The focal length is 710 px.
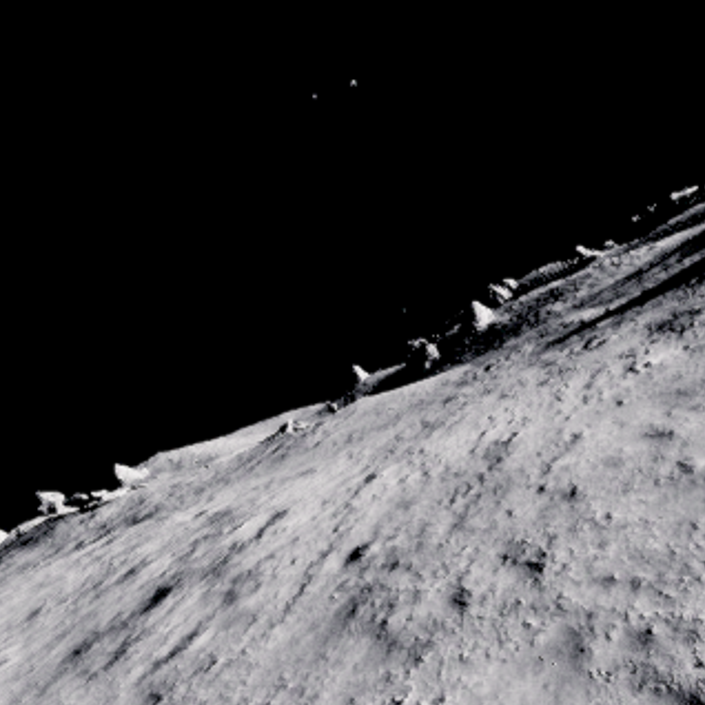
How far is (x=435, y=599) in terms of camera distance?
9.35 meters

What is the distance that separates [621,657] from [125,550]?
19.0 metres

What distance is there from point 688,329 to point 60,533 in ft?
111

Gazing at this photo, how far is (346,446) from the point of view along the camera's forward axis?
27.5 metres

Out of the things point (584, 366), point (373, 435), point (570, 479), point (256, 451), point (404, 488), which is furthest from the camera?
point (256, 451)

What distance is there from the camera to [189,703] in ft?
30.7

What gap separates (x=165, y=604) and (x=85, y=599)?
401 cm

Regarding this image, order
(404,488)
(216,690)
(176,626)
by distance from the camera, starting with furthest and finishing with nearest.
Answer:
1. (404,488)
2. (176,626)
3. (216,690)

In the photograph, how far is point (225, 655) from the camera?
10.5 metres

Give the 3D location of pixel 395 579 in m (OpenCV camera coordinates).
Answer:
(0.67, 3.57, 10.61)

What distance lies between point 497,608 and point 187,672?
5.13 m

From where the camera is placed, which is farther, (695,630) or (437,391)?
(437,391)

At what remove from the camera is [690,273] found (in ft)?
96.3

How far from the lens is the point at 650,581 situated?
24.5 ft

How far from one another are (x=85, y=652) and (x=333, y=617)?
19.3ft

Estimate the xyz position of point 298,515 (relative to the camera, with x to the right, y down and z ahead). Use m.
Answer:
(-1.36, 4.20, 17.66)

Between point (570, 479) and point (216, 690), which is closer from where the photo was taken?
point (216, 690)

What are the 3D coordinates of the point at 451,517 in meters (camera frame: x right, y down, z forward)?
(1.77, 2.99, 12.26)

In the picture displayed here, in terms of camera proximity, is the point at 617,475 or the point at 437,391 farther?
the point at 437,391

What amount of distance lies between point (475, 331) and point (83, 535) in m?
47.1

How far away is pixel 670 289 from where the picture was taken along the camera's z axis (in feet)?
91.9

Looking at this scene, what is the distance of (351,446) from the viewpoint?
26707 millimetres

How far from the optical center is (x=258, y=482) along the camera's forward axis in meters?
29.0
